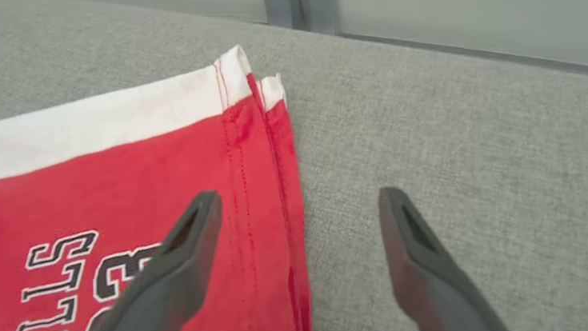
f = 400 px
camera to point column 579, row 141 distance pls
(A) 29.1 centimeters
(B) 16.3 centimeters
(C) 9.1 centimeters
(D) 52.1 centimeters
(B)
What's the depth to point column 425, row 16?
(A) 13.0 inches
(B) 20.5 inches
(B)
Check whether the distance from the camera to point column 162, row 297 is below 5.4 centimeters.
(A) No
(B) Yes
(A)
